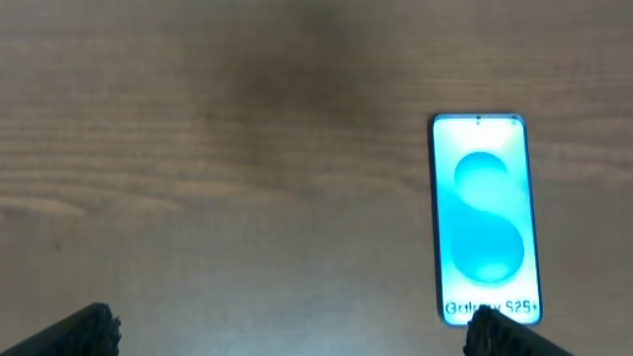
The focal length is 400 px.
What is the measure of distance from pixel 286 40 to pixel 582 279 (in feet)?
0.973

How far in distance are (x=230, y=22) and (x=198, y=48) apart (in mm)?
34

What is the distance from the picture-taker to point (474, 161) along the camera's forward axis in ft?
1.028

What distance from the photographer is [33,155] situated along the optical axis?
0.294 m

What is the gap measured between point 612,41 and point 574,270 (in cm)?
19.6

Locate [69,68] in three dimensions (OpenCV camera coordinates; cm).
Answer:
(-19.5, -8.7, 30.7)

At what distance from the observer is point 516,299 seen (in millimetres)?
298

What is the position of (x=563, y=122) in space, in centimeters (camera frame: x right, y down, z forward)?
(19.9, -4.4, 33.4)

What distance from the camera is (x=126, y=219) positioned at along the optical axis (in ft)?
0.957

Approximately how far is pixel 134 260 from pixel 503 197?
280 millimetres

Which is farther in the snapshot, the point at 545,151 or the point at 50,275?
the point at 545,151

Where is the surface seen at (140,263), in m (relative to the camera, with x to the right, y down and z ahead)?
(-0.130, 0.063, 0.287)

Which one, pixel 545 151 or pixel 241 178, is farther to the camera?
pixel 545 151

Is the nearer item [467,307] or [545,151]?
[467,307]

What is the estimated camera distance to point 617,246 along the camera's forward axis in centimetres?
32.0

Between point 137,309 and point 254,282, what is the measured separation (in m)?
0.086

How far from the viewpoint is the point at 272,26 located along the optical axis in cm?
32.7

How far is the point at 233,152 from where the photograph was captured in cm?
30.7

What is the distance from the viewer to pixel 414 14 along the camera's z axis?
34.0 centimetres

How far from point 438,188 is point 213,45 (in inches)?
8.24

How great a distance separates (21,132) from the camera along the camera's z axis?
29.6 centimetres
